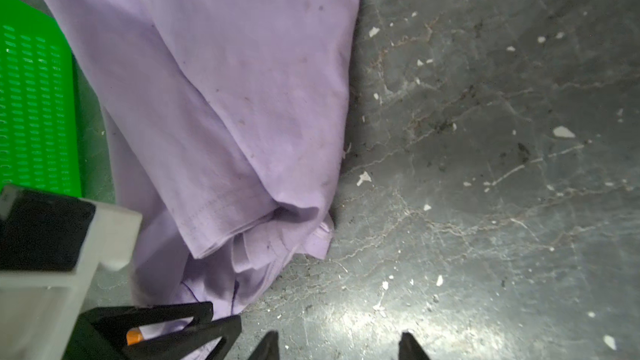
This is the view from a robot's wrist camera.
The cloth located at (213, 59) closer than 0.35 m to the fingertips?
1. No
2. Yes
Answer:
2
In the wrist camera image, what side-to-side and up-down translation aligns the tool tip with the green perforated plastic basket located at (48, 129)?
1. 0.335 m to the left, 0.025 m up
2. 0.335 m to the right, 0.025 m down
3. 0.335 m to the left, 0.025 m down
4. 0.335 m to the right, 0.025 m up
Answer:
1
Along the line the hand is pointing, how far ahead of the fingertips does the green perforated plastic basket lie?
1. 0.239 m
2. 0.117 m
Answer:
1
